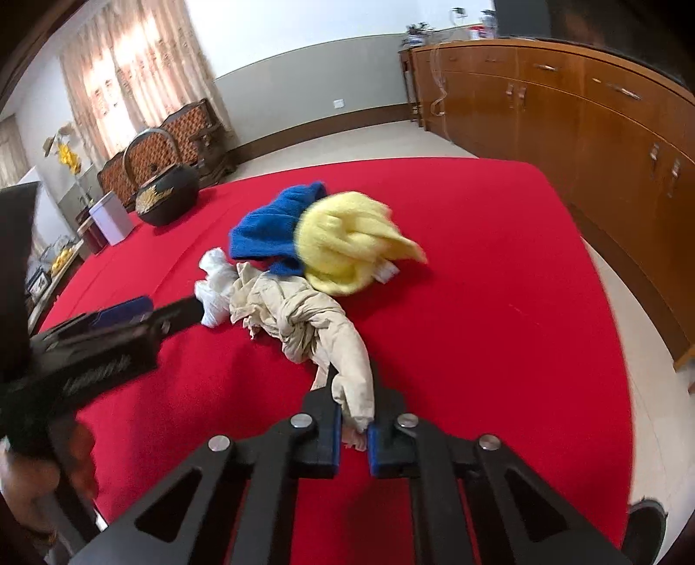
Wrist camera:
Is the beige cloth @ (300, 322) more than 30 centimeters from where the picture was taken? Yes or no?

no

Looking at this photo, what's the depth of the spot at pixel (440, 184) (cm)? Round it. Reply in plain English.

The range from the camera to the spot at pixel (440, 184) is 26 centimeters.

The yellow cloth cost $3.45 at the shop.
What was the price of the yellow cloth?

$3.45

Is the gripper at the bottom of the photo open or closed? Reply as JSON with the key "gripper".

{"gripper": "closed"}

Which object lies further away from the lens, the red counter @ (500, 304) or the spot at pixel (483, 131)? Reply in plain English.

From the camera's viewpoint, the farther of the red counter @ (500, 304) and the spot at pixel (483, 131) is the spot at pixel (483, 131).

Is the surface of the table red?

Yes, the surface of the table is red.

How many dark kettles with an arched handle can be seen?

There is one dark kettle with an arched handle.

